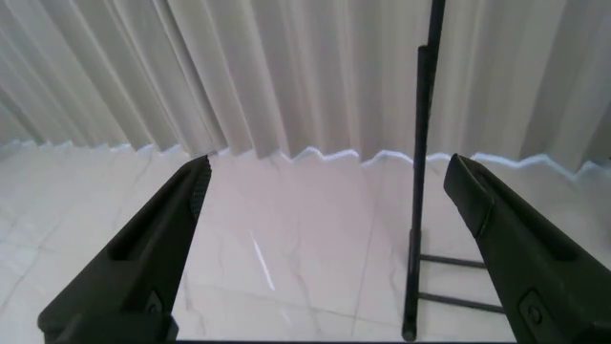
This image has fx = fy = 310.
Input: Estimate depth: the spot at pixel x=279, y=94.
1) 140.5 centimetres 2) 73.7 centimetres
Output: 1
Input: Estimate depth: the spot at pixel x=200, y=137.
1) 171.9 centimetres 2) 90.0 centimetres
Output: 1
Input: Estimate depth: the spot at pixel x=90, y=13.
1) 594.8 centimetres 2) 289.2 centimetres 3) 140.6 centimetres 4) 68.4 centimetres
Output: 3
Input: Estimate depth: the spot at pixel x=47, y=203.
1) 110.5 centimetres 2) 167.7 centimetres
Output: 2
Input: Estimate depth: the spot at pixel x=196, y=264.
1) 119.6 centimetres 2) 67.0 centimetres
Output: 1
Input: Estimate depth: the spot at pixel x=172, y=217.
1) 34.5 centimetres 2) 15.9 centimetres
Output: 2
